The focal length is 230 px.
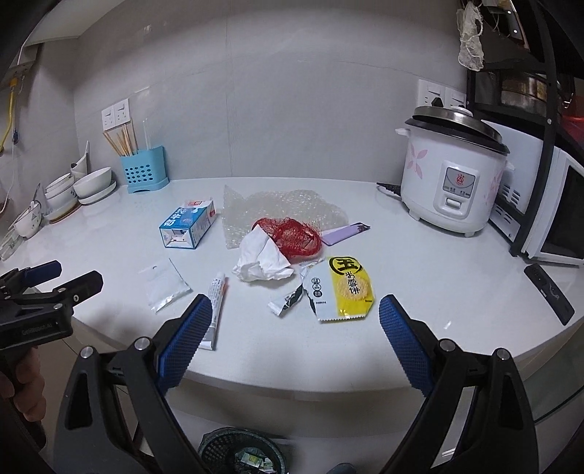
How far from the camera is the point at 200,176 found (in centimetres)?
63.9

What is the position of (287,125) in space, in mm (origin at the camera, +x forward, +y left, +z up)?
(540, 26, 296)

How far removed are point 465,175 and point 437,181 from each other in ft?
0.18

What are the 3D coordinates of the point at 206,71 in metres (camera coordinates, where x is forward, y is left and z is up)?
(0.456, 0.253, 0.459)

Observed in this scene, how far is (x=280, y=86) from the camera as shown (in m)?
0.48

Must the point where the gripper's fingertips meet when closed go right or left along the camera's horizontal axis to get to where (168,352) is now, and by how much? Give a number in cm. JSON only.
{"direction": "left", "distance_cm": 4.8}

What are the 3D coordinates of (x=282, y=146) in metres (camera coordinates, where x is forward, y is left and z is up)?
(0.572, 0.041, 0.249)

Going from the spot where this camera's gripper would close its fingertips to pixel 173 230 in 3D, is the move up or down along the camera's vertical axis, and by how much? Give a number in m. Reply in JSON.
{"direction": "up", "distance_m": 0.048}

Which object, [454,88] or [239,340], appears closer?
[239,340]

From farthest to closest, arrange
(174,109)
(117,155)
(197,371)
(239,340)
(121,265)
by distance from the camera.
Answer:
(117,155)
(174,109)
(121,265)
(239,340)
(197,371)

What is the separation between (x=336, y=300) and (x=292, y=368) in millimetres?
87

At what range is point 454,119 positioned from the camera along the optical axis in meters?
0.27

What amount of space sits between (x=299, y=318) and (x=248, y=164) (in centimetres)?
49.8

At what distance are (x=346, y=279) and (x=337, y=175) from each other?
417 mm

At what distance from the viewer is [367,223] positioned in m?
0.41

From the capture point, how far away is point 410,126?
0.38 meters

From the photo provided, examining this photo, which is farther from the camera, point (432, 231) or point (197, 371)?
point (432, 231)

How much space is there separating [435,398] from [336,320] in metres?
0.20

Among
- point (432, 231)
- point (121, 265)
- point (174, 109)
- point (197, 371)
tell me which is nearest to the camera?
point (197, 371)

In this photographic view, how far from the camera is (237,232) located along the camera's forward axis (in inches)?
14.89

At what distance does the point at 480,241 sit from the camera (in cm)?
36.7

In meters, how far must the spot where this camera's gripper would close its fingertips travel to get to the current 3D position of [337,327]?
0.12

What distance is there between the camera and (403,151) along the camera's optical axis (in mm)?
541

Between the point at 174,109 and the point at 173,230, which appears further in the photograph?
the point at 174,109

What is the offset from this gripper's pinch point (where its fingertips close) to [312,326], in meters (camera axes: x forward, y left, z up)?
(0.100, -0.015, -0.059)

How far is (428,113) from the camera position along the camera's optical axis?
0.31 m

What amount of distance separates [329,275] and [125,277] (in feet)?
1.02
